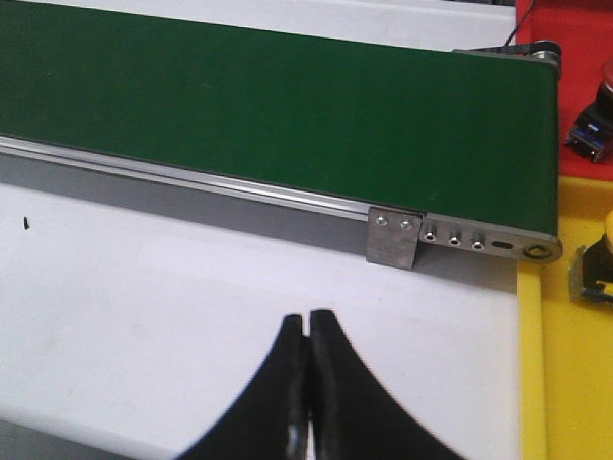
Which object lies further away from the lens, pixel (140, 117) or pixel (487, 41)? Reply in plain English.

pixel (487, 41)

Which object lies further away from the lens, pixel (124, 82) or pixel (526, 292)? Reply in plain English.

pixel (124, 82)

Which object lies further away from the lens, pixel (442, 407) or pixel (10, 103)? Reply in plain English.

pixel (10, 103)

